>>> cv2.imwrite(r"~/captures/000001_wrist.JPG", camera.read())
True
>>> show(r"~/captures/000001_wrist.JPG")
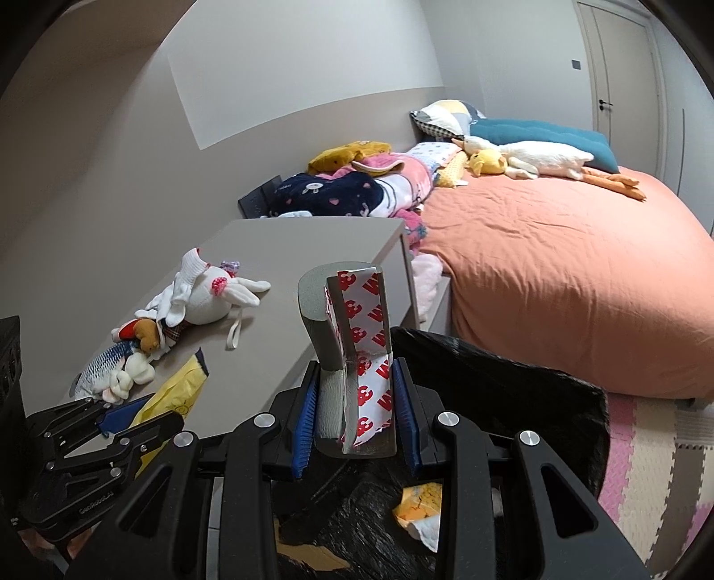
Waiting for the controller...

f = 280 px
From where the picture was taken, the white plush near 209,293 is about 30 cm away.
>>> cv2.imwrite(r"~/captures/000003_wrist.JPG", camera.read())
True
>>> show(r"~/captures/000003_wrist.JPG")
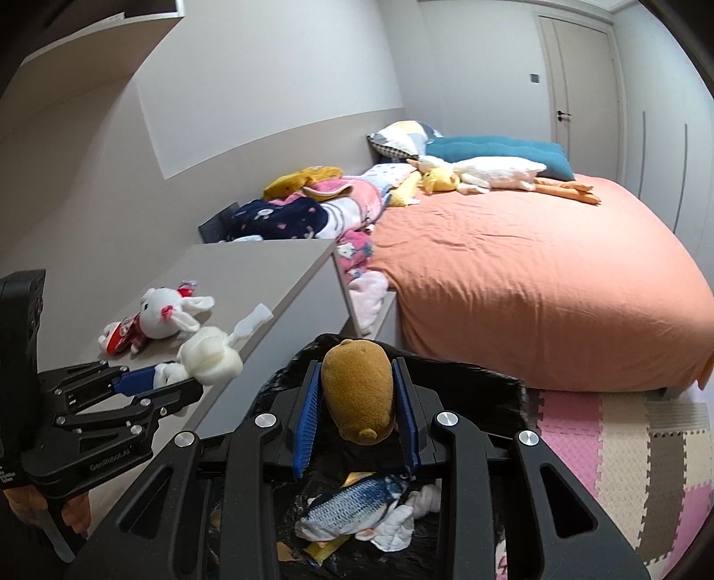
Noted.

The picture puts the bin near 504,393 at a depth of 28 cm.
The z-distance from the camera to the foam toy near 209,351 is 16 cm.
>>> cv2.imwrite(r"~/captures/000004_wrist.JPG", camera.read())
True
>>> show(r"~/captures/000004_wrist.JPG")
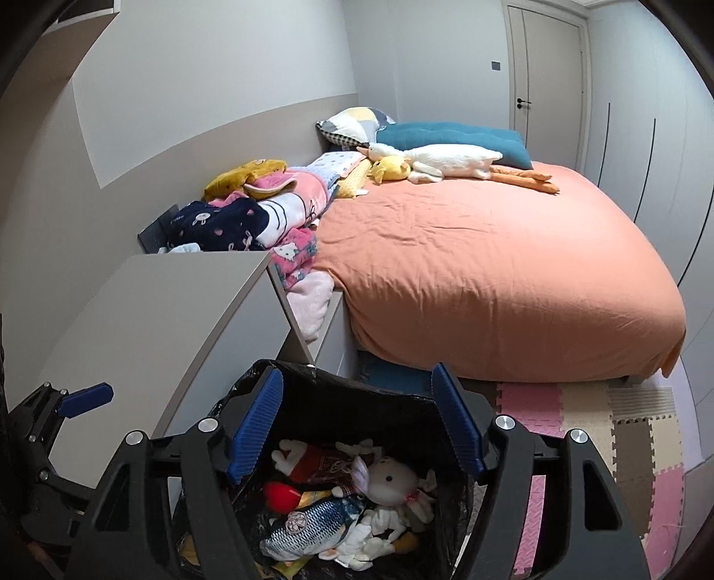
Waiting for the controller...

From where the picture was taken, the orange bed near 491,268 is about 78 cm away.
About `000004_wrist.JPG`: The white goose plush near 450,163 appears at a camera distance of 126 cm.
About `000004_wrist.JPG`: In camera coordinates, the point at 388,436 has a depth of 38 cm.
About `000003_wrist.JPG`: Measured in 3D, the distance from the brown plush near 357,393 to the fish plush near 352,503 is 35 cm.
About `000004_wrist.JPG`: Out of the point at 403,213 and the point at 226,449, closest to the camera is the point at 226,449.
